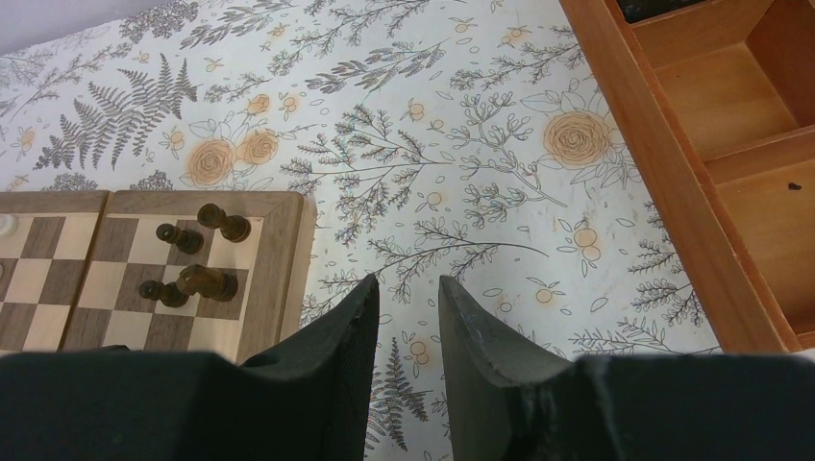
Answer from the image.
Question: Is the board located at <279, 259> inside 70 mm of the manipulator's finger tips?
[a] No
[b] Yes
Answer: a

